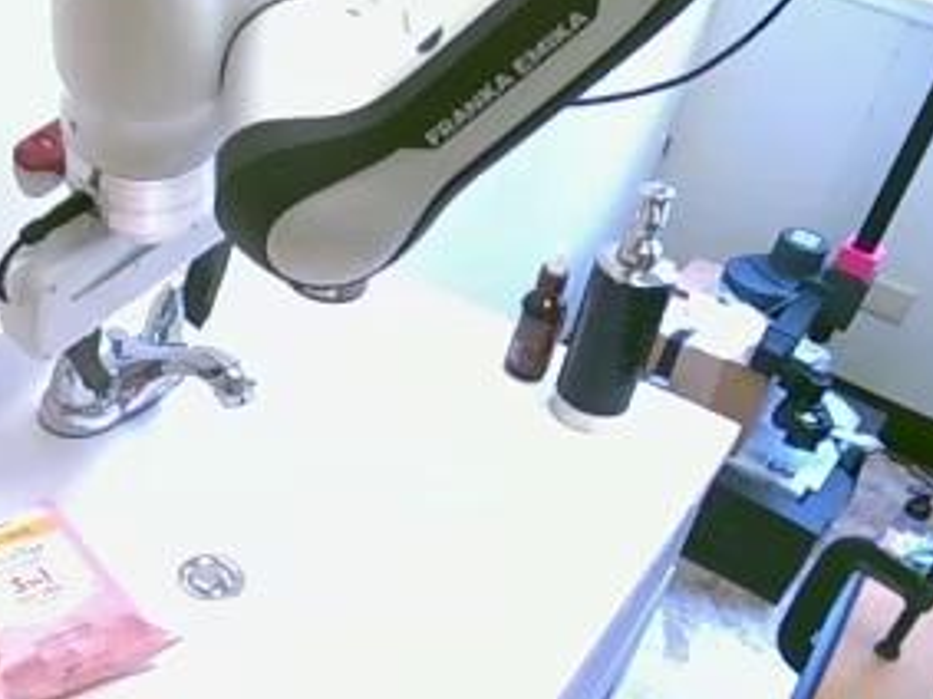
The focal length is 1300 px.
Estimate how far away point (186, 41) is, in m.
0.60
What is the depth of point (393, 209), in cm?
58.5
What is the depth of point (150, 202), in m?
0.69
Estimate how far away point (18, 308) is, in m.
0.73
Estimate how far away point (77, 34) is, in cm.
60.6
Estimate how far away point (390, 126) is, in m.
0.55
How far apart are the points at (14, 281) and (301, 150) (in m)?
0.21
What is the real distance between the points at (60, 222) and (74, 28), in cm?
12.0
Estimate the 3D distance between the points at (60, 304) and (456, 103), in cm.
28.0
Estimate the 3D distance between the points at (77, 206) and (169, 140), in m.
0.07
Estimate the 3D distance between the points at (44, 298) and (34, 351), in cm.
4.3
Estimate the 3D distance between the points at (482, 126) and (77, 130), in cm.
22.5
